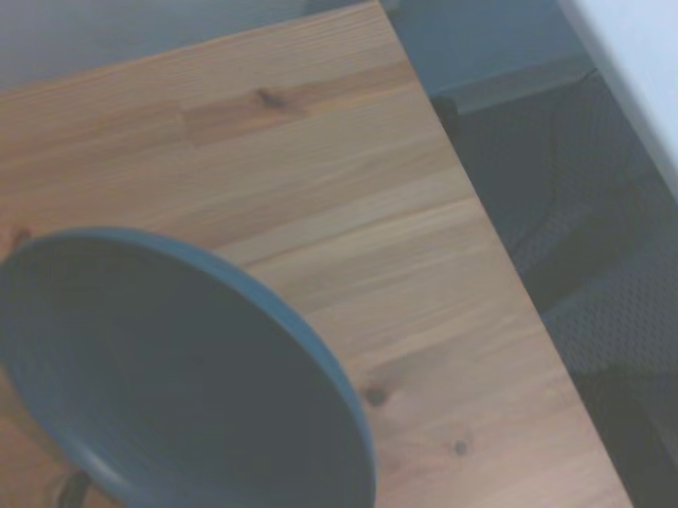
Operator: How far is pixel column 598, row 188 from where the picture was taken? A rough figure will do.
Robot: 49 inches
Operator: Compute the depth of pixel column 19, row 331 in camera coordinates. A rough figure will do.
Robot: 13 inches
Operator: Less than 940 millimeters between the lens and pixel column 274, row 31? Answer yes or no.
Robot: Yes
